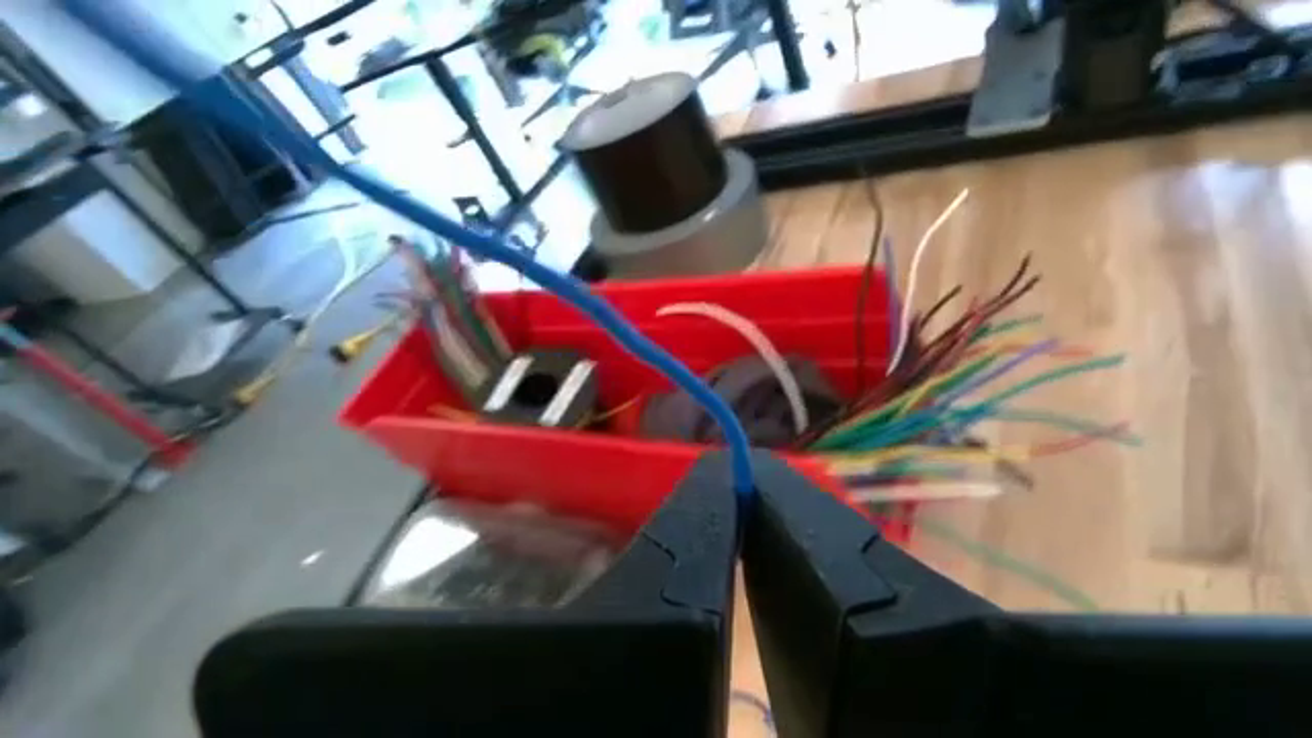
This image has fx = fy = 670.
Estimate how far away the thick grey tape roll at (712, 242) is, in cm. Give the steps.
Physical span: about 12.5 cm
Opposite edges: (609, 270), (760, 197)
Span in pixels = sqrt((760 - 609)^2 + (270 - 197)^2) = 168 px
Distance = focal length * physical span / span in pixels = 670 * 12.5 / 168 = 49.9 cm
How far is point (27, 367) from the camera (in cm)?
230.4
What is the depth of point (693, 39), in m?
2.861
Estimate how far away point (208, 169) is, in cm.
355.2
